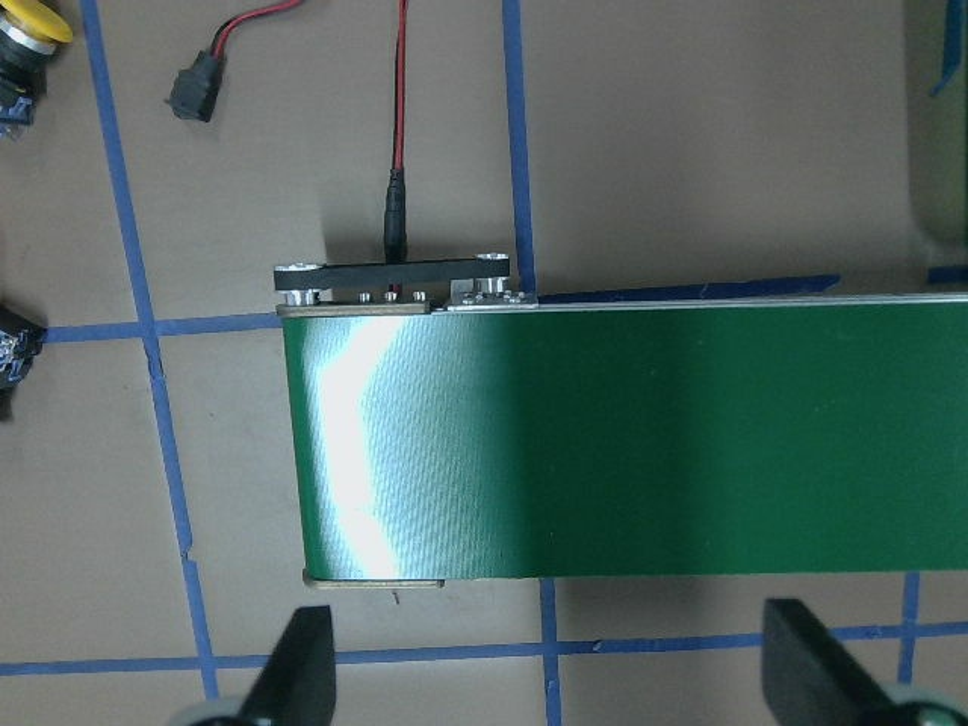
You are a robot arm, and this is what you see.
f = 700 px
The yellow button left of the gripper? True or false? true
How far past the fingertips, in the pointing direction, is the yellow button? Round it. 25 centimetres
